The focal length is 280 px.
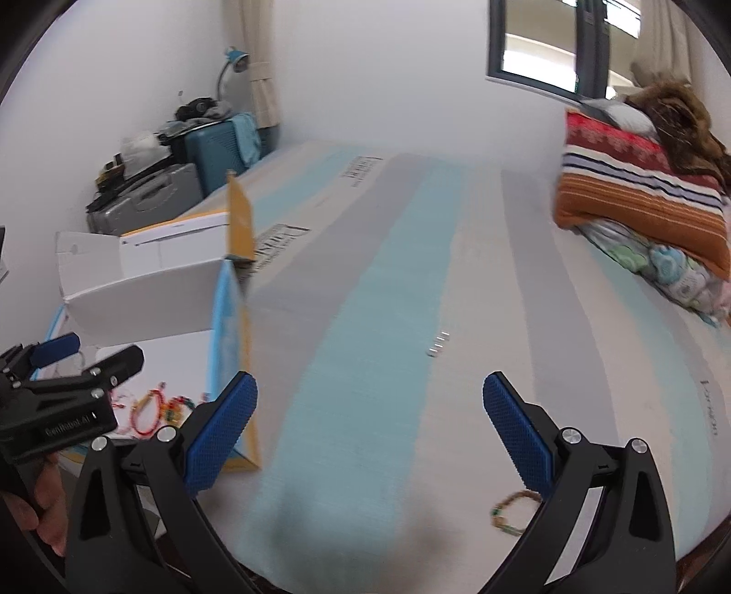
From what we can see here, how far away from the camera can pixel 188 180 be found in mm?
814

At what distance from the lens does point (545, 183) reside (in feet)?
3.049

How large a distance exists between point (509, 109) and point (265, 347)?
3.863 ft

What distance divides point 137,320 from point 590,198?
107.9 cm

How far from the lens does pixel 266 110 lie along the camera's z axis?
1006 millimetres

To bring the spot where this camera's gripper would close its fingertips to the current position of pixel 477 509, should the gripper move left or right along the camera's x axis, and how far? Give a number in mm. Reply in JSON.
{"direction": "right", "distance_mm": 103}

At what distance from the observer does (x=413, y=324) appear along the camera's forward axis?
40.2 centimetres

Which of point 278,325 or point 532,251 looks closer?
point 278,325

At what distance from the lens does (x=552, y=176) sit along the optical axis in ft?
3.037

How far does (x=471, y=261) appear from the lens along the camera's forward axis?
1.807 feet

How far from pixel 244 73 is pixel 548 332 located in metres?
1.504

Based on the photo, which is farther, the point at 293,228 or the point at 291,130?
the point at 291,130

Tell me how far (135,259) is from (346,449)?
0.583 metres

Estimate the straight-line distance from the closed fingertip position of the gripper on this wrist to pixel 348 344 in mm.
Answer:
237

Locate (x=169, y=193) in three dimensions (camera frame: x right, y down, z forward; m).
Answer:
(-0.703, -0.359, 0.747)

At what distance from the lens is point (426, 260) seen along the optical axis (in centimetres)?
54.3

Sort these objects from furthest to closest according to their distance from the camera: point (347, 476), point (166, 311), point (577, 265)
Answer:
point (577, 265) → point (166, 311) → point (347, 476)

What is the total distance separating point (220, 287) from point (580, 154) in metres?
0.983

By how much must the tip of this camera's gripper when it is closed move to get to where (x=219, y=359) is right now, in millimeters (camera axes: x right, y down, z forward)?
(-136, 19, 90)

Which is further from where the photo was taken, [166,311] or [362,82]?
[362,82]

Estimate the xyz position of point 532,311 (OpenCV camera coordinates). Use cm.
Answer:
(28.1, 2.5, 43.4)

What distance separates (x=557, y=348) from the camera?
36.5 centimetres

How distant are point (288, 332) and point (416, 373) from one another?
0.178 metres

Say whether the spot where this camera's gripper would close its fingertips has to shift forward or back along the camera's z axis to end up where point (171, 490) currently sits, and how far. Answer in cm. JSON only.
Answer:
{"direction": "back", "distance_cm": 8.9}

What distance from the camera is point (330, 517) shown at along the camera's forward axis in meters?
0.193

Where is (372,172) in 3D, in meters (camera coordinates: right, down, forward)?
(0.004, -0.444, 0.935)

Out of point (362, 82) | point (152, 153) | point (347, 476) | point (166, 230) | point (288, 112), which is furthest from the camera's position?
point (288, 112)
